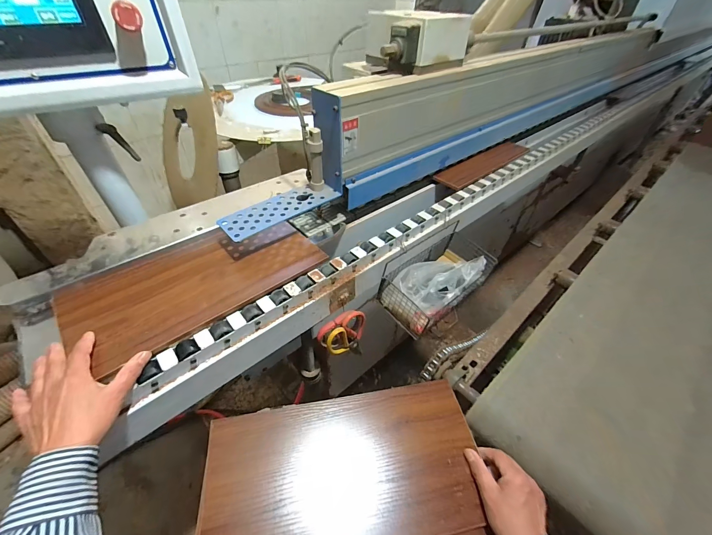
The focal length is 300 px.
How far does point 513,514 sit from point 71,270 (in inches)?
28.77

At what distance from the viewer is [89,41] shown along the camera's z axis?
17.73 inches

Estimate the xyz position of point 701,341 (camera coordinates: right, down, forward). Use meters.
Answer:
(0.883, 0.189, 0.779)

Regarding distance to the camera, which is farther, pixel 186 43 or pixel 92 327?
pixel 186 43

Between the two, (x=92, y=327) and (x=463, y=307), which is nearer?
(x=92, y=327)

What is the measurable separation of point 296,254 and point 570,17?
1455 millimetres

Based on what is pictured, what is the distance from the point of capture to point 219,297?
0.48 m

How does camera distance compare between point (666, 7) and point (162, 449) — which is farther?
point (666, 7)

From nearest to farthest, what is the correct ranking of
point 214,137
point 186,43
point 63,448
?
point 63,448, point 186,43, point 214,137

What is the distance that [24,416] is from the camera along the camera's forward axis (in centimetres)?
33.5

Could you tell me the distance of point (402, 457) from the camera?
44.6cm

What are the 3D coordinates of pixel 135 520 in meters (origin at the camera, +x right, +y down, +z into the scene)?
(-0.734, 0.842, 1.015)

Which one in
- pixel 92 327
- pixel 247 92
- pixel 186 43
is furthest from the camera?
pixel 247 92

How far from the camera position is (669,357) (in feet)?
2.49

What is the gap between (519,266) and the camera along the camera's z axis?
203.5cm

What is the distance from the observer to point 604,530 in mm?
493

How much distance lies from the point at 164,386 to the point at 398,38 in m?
0.69

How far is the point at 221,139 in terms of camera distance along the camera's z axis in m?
1.03

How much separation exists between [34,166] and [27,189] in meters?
0.11

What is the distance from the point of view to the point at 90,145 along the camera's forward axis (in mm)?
549

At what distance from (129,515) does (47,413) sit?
1.06 m

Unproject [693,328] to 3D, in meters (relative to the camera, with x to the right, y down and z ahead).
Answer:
(0.896, 0.161, 0.810)

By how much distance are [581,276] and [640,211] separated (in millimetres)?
640
